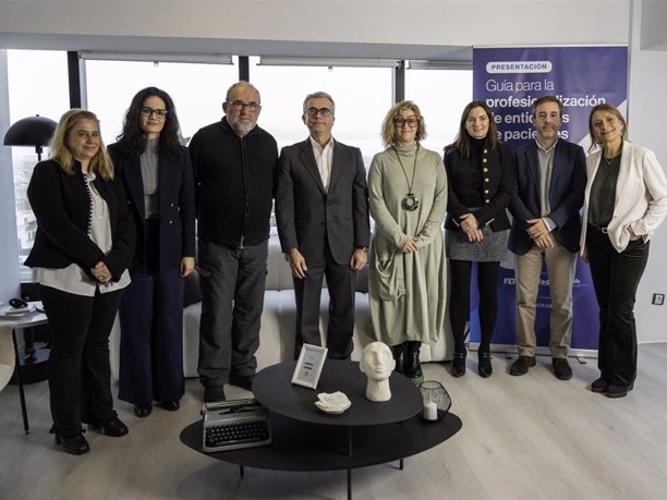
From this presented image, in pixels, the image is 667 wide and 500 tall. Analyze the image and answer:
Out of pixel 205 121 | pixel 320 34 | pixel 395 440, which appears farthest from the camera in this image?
pixel 205 121

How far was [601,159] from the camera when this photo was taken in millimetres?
3593

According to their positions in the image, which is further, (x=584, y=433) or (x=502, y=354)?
(x=502, y=354)

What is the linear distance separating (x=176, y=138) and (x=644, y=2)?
339 centimetres

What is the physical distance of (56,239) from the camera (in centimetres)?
262

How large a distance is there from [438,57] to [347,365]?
2963 millimetres

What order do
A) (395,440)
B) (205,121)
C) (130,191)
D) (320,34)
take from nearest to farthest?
1. (395,440)
2. (130,191)
3. (320,34)
4. (205,121)

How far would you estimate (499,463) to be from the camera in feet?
9.22

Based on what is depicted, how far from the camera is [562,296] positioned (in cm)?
391

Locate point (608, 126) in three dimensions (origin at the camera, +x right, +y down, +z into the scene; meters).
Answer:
(1.50, -0.67, 3.45)

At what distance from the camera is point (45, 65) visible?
4.81 m

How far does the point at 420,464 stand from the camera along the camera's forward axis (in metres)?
2.79

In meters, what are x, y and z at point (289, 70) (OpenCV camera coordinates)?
(-0.36, -1.46, 5.13)

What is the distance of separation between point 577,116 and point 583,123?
2.8 inches

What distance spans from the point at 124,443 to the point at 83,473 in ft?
0.98

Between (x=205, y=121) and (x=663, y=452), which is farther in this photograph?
(x=205, y=121)

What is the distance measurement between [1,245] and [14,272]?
303mm

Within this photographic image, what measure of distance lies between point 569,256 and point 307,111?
71.5 inches

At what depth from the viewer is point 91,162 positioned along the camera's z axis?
279 cm

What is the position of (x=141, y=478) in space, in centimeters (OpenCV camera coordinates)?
(-81, 97, 266)

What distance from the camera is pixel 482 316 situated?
3.91 metres

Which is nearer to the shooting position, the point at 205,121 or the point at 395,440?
the point at 395,440

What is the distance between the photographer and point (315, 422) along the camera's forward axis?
234 centimetres
